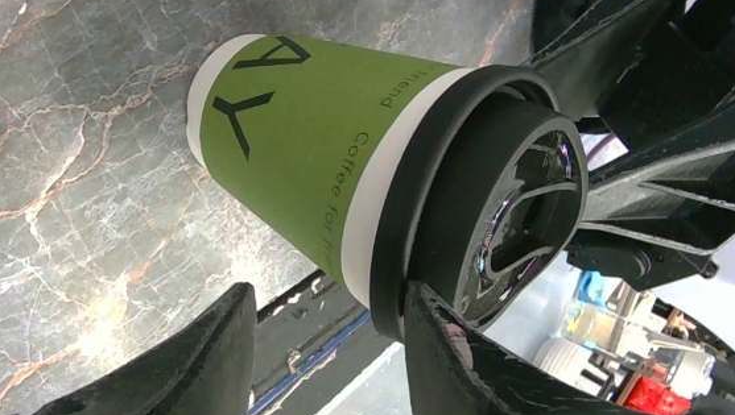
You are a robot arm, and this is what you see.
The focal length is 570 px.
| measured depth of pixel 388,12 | 281 mm. |
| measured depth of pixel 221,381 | 97 mm. |
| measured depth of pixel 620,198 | 205 mm. |
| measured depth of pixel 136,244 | 216 mm. |
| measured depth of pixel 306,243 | 168 mm. |
